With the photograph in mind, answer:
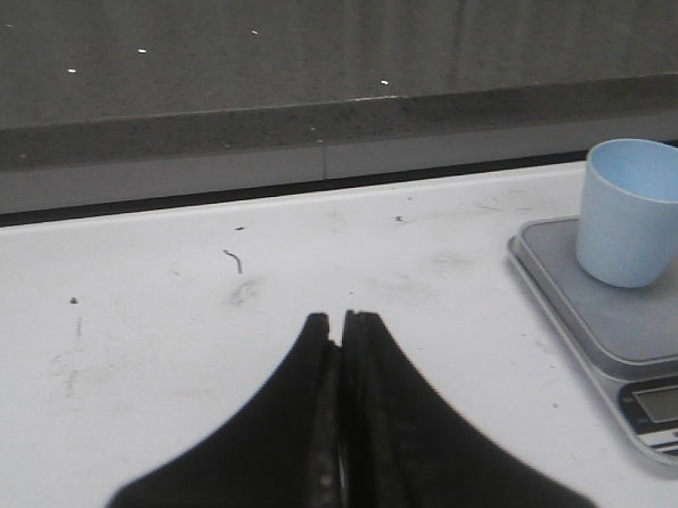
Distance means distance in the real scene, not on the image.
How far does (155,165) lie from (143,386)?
21.7 centimetres

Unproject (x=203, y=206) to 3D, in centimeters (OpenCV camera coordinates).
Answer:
(-13.0, -4.5, 53.5)

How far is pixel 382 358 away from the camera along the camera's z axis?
0.322ft

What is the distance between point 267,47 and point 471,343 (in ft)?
1.257

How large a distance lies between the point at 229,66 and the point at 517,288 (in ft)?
1.138

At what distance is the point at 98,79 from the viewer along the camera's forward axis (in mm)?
526

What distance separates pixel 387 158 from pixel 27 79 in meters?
0.348

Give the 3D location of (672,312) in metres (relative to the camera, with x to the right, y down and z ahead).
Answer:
(0.223, 0.039, 0.376)

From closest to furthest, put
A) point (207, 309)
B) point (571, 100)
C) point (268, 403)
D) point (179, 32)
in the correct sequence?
point (268, 403) < point (207, 309) < point (571, 100) < point (179, 32)

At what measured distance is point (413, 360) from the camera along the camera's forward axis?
393mm

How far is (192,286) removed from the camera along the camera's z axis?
17.75 inches

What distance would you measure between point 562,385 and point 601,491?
0.072 m

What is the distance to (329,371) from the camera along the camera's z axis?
0.099m

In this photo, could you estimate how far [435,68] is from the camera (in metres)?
0.549

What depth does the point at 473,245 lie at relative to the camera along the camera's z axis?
1.607 feet

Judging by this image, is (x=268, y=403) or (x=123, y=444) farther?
(x=123, y=444)

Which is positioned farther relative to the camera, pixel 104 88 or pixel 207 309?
pixel 104 88

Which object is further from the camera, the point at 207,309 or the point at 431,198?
the point at 431,198

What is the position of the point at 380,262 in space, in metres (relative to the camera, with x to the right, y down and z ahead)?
(0.035, 0.007, 0.472)

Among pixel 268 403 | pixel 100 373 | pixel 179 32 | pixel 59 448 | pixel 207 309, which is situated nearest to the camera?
pixel 268 403

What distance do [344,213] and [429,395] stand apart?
444mm

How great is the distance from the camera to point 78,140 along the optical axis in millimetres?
474

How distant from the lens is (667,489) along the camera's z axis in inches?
12.64
